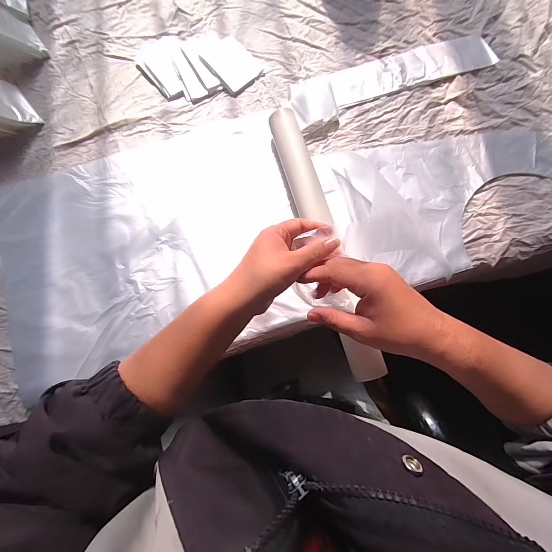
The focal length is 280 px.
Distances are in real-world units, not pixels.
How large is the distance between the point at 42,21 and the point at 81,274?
0.446 meters

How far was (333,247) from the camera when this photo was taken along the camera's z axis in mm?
270

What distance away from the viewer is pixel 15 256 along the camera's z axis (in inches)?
14.95

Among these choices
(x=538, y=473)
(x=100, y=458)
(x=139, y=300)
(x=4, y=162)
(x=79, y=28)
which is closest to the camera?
(x=100, y=458)

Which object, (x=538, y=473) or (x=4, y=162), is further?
(x=4, y=162)

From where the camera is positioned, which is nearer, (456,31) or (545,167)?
(545,167)

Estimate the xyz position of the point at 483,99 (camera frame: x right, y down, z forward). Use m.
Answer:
(0.309, -0.264, 0.421)

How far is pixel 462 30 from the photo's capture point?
0.446 meters

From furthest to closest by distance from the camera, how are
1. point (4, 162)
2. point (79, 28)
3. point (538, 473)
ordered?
point (79, 28) > point (4, 162) > point (538, 473)

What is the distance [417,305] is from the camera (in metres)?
0.233

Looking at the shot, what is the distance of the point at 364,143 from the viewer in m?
0.413

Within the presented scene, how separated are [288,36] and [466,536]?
0.602m

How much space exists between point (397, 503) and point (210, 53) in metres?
0.560

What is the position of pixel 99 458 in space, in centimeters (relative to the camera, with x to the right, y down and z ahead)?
(-12.1, 12.5, 19.4)

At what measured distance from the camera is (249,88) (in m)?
0.432

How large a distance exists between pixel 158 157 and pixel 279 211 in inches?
7.74

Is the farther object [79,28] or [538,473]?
[79,28]

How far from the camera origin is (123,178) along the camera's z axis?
40.5cm

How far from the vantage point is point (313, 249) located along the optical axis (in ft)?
0.866

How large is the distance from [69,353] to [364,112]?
524 mm

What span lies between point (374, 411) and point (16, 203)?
1.995 feet

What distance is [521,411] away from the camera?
23.7 centimetres

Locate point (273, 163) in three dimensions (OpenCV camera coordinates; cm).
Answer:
(-0.3, -16.5, 41.2)
